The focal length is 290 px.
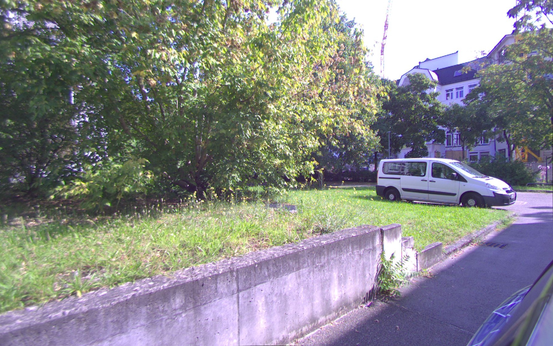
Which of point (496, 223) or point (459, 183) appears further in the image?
point (459, 183)

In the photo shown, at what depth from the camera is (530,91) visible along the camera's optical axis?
20.7 metres

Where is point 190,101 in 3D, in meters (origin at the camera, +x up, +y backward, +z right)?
(1.26, -5.47, -1.57)

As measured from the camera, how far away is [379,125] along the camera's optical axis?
26.1 meters

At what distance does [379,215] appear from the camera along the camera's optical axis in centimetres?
655

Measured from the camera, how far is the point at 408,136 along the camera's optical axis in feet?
84.1

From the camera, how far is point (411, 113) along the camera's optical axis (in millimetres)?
25822

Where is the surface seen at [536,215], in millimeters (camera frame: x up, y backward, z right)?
(-1317, -8569, 7910)

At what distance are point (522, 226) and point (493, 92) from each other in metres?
29.1

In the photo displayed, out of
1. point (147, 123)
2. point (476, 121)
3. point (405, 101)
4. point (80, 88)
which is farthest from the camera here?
point (405, 101)

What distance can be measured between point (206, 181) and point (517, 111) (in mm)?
26982

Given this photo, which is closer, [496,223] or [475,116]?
[496,223]

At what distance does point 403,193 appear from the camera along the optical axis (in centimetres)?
1205

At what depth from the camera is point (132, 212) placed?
4.21 metres

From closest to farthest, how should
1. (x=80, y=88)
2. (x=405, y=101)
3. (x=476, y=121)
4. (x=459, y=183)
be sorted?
(x=80, y=88)
(x=459, y=183)
(x=476, y=121)
(x=405, y=101)

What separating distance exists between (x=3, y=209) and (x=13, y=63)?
2.80 meters

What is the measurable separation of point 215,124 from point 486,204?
9951mm

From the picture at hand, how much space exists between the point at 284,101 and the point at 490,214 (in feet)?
23.7

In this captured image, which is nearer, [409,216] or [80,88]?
[80,88]

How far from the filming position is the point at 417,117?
91.0ft

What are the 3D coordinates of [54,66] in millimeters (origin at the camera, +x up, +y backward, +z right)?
(1118, -3224, -2461)

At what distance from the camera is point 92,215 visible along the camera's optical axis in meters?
4.25

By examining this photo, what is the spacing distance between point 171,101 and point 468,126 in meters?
28.2
